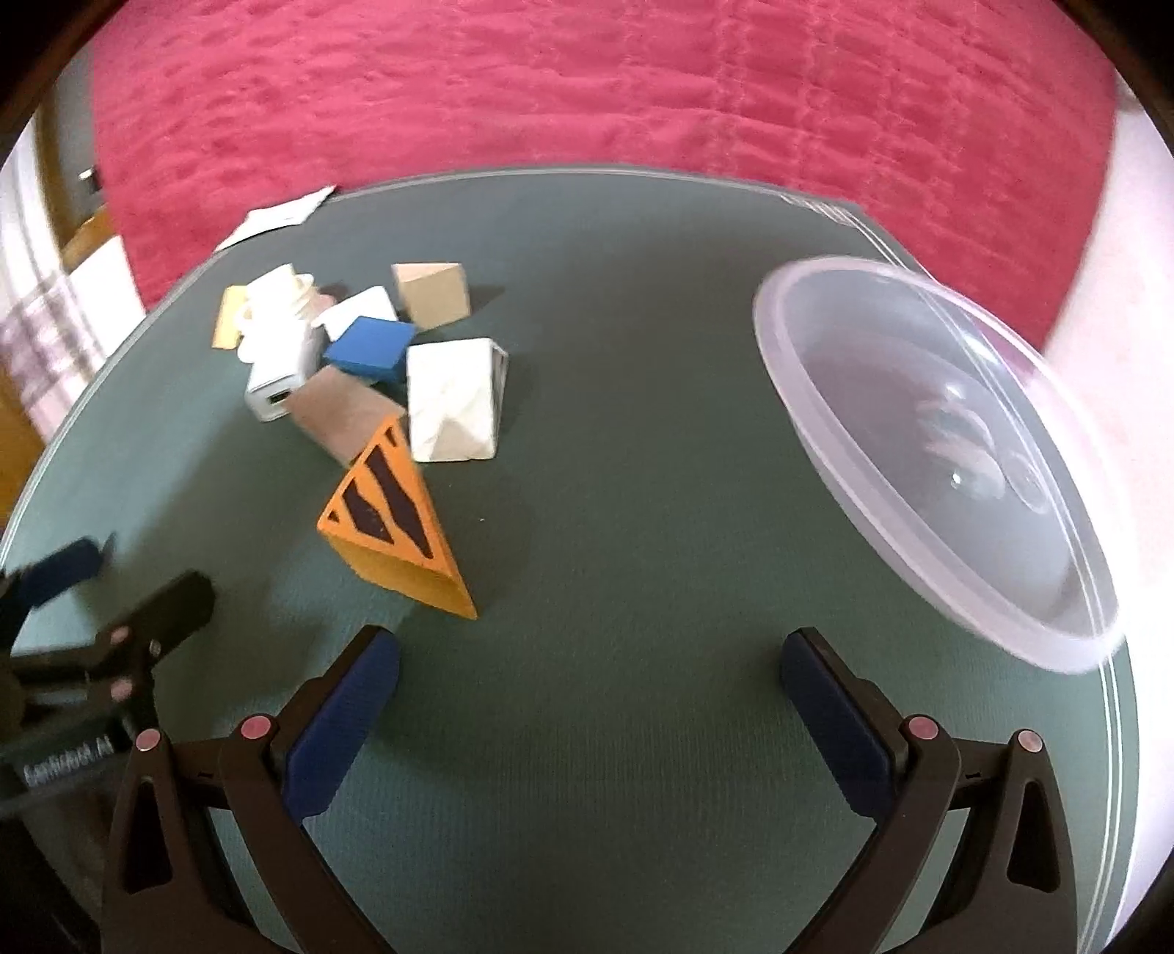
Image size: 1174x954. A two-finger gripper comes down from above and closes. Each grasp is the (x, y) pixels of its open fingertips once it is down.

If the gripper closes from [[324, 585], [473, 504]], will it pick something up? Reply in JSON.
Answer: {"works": true}

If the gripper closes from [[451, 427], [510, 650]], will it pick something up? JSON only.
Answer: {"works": false, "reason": "slips"}

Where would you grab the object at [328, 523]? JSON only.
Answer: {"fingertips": [[322, 583], [478, 512]]}

